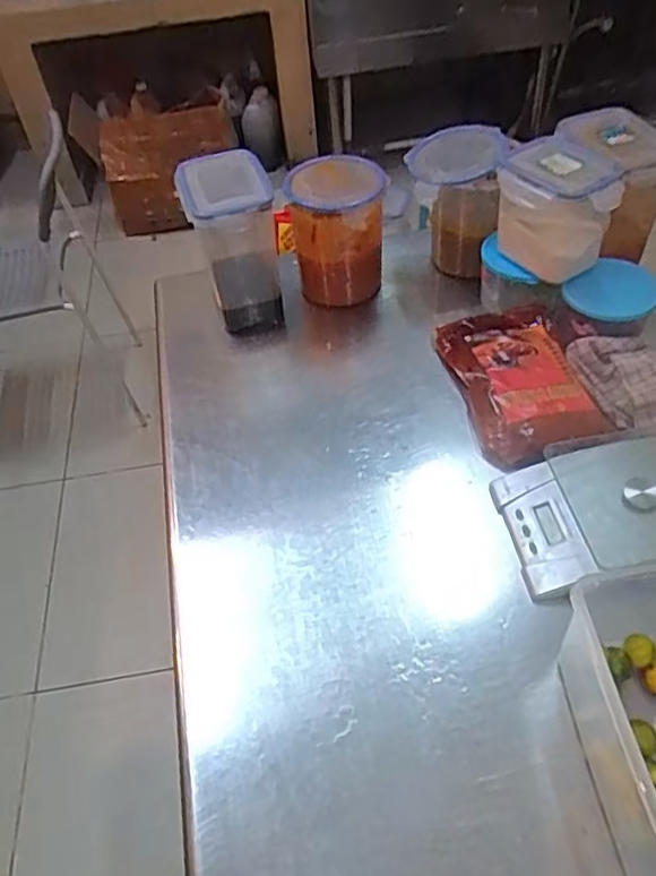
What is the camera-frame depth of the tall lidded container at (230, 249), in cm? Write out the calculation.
Opposite edges: (211, 154), (275, 328)
Physical span parallel to the image plane ≈ 24.5 cm
Span in the image = √((275 − 211)² + (328 − 154)²) = 185 px
Focal length ≈ 690 px
Depth = focal length × physical span / span in the image = 690 × 24.5 / 185 = 91.4 cm
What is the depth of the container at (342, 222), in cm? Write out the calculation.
Opposite edges: (333, 154), (333, 308)
Physical span parallel to the image plane ≈ 21.1 cm
Span in the image = 308 − 154 = 154 px
Depth = focal length × physical span / span in the image = 690 × 21.1 / 154 = 94.5 cm
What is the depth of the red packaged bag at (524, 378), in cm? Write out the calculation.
Opposite edges: (476, 314), (542, 460)
Physical span parallel to the image plane ≈ 18.8 cm
Span in the image = √((542 − 476)² + (460 − 314)²) = 160 px
Depth = focal length × physical span / span in the image = 690 × 18.8 / 160 = 81.1 cm
